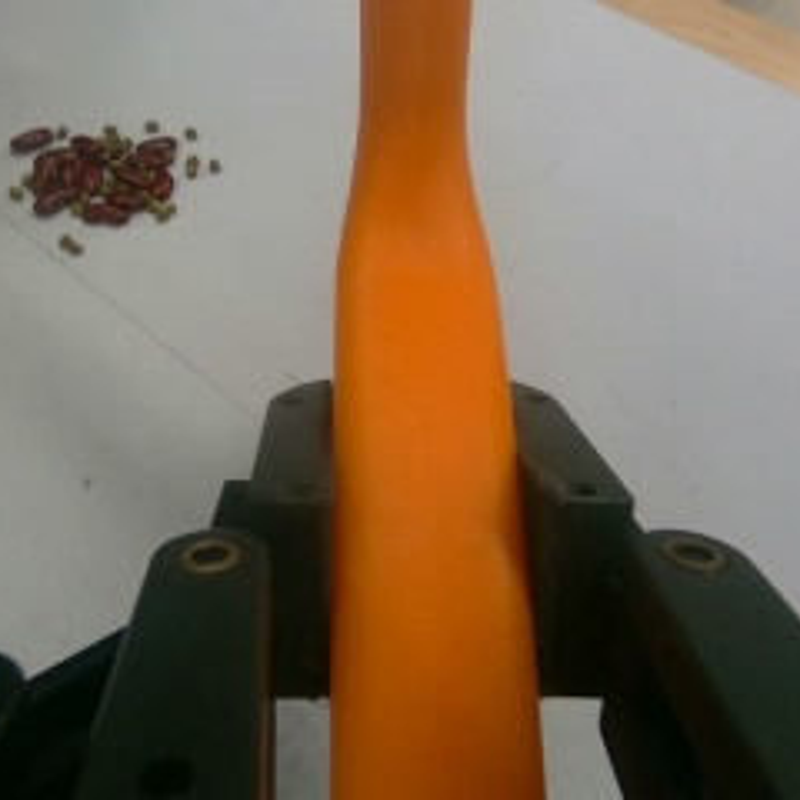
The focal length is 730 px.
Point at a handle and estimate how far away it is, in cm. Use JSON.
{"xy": [421, 335], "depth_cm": 9.7}
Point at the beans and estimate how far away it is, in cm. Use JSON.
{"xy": [101, 171], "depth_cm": 26.8}
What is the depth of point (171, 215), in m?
0.26
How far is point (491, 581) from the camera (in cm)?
7.9
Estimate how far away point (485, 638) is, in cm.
7.6
